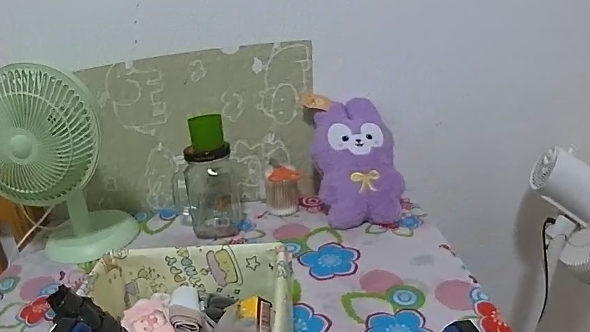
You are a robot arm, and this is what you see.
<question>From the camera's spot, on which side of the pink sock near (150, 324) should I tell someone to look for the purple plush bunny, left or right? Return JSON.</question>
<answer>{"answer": "right"}</answer>
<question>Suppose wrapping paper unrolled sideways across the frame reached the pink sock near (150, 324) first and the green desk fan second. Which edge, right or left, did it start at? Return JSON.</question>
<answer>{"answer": "right"}</answer>
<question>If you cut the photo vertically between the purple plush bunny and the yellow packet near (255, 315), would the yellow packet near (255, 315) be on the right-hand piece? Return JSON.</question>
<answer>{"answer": "no"}</answer>
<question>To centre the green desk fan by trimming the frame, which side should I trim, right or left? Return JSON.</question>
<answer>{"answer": "right"}</answer>
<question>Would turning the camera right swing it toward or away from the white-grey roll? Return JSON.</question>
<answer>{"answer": "away from"}</answer>
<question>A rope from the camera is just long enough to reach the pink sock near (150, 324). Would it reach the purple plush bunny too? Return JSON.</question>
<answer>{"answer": "no"}</answer>
